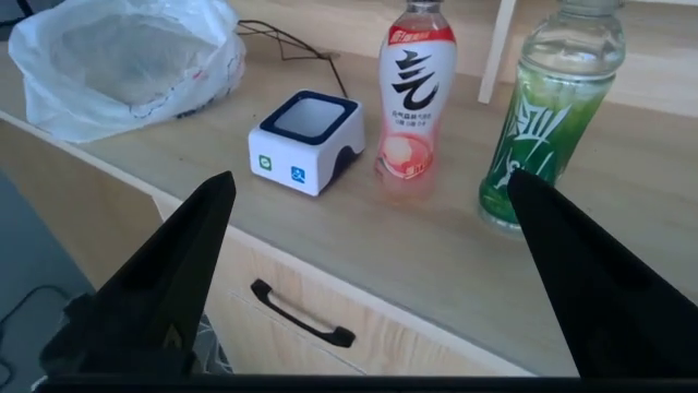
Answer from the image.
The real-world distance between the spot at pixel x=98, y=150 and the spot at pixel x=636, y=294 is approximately 56.3 cm.
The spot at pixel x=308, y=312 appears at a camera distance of 37.4 cm.
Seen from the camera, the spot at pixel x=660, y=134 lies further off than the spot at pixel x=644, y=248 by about 12.4 cm.
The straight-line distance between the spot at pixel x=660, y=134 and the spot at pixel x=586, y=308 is 50.7 cm.
